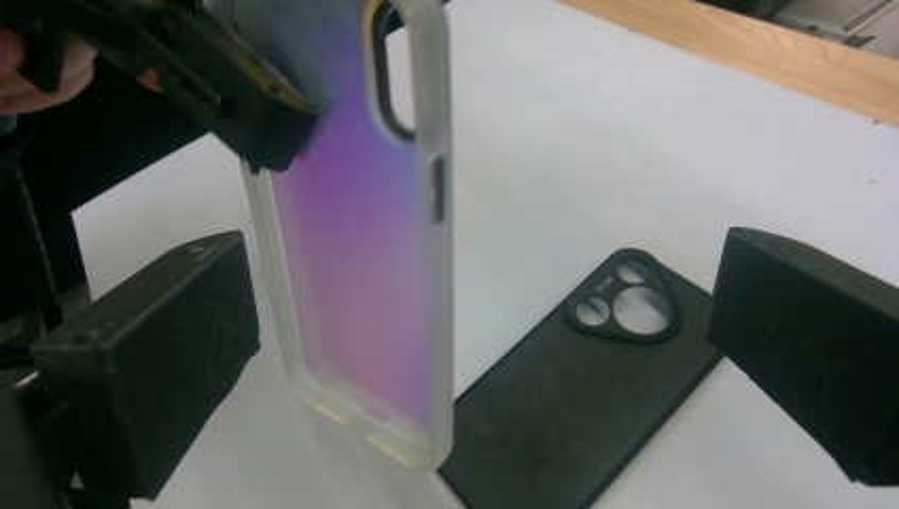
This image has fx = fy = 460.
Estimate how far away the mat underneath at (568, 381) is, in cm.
21.4
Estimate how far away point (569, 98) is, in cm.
37.6
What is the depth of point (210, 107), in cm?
11.8
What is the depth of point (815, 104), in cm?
31.8
